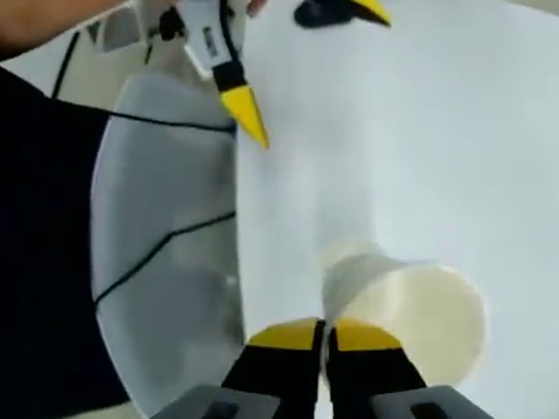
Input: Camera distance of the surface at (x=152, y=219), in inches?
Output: It's about 12.6 inches away.
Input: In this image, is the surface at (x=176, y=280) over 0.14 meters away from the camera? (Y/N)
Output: Y
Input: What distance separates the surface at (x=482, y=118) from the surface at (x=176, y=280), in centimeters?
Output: Looks like 48.6 centimeters.
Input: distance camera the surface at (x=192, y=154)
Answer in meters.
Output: I'd say 0.365 meters.
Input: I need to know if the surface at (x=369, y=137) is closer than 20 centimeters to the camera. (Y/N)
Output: N
